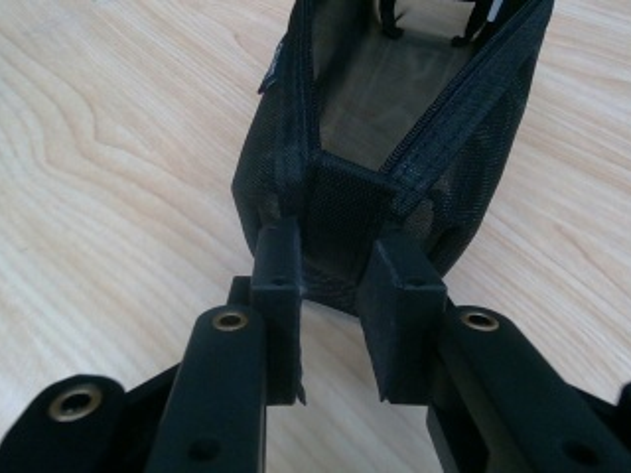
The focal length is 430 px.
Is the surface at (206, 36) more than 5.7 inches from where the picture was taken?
Yes.
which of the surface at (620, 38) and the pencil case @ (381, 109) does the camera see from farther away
The surface at (620, 38).
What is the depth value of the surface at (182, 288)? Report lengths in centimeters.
16.3 centimeters.
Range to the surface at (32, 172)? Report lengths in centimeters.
19.4 centimeters.
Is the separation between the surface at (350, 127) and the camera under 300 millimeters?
Yes.
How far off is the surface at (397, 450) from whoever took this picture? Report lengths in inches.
5.3 inches.
